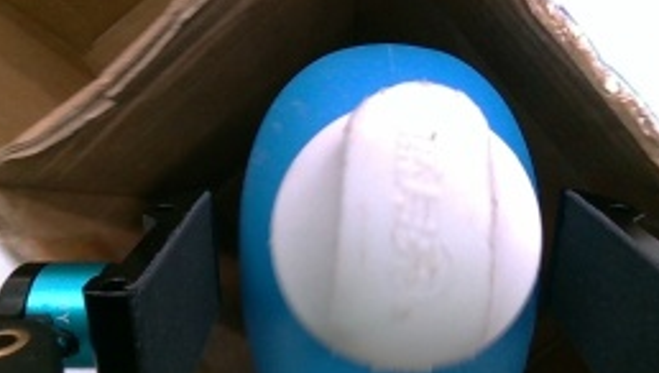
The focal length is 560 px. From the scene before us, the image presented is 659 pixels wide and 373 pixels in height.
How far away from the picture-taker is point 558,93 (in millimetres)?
112

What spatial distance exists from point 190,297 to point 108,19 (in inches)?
8.00

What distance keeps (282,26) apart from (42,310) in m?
0.091

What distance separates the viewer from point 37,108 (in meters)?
0.159

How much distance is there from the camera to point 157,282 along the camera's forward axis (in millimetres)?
78

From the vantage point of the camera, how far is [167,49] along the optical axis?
11.0 centimetres

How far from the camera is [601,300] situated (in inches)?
3.54

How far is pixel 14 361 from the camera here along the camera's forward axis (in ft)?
0.207

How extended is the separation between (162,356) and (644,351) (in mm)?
70

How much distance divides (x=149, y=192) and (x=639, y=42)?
22.6 cm

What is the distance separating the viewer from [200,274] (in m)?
0.098

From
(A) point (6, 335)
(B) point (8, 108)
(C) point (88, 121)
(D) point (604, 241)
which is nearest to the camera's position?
(A) point (6, 335)

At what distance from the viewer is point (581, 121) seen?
4.43 inches

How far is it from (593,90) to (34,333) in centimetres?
9.7

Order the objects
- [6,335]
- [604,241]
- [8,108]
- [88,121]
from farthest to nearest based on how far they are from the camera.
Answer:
[8,108] > [88,121] > [604,241] > [6,335]

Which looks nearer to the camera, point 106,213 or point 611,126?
point 611,126

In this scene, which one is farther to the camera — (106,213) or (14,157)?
(106,213)

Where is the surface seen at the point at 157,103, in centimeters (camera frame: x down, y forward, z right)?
(-1.9, 12.6, -3.9)

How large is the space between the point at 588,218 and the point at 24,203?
107 millimetres

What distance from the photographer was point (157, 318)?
0.078 metres

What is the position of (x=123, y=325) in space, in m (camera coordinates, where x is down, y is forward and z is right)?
(0.018, 0.072, -0.027)

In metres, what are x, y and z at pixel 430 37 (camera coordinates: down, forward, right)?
(-0.039, 0.148, 0.027)

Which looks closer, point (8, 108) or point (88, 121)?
point (88, 121)
